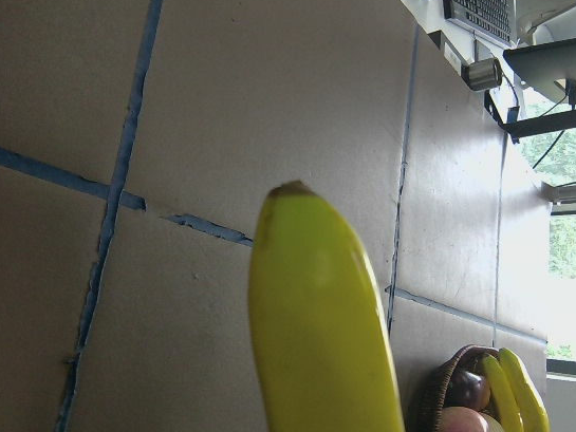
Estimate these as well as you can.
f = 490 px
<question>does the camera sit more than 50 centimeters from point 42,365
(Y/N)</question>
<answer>N</answer>
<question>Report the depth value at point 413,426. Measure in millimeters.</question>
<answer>641</answer>
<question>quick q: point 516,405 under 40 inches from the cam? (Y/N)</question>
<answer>Y</answer>
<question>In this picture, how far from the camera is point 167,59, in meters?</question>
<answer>0.382</answer>
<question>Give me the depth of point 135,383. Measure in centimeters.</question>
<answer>34.2</answer>
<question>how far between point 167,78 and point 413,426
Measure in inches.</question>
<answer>20.9</answer>
